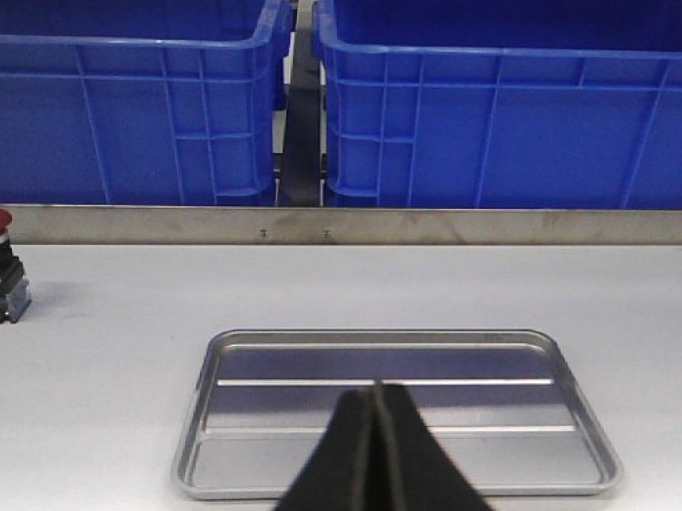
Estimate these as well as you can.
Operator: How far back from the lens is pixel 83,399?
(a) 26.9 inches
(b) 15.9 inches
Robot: (b)
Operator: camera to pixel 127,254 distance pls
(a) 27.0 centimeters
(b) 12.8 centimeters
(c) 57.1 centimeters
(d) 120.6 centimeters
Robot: (c)
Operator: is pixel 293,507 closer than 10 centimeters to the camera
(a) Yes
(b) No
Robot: (a)
